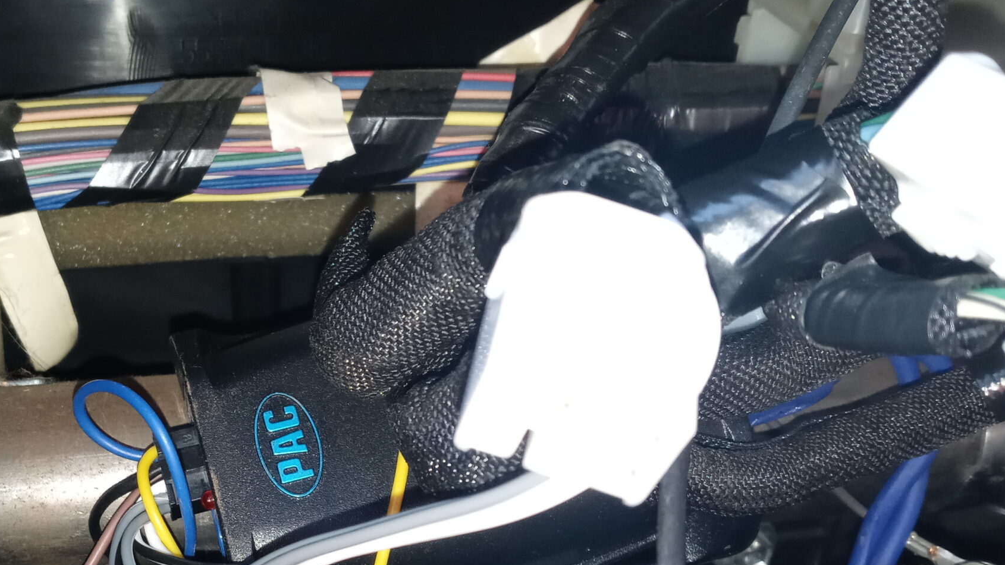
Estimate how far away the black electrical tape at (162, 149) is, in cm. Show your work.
Edges: (69, 206), (255, 78)
Physical span ≈ 5.1 cm
Span in the image = sqrt((255 - 69)^2 + (206 - 78)^2) = 226 px
Focal length ≈ 1230 px
Distance = focal length * physical span / span in the image = 1230 * 5.1 / 226 = 27.8 cm
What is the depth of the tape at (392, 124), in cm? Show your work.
Edges: (304, 193), (461, 72)
Physical span ≈ 4.7 cm
Span in the image = sqrt((461 - 304)^2 + (193 - 72)^2) = 198 px
Distance = focal length * physical span / span in the image = 1230 * 4.7 / 198 = 29.2 cm
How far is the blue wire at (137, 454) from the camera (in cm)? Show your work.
Edges: (75, 393), (195, 540)
Physical span ≈ 3.7 cm
Span in the image = sqrt((195 - 75)^2 + (540 - 393)^2) = 190 px
Distance = focal length * physical span / span in the image = 1230 * 3.7 / 190 = 24.0 cm
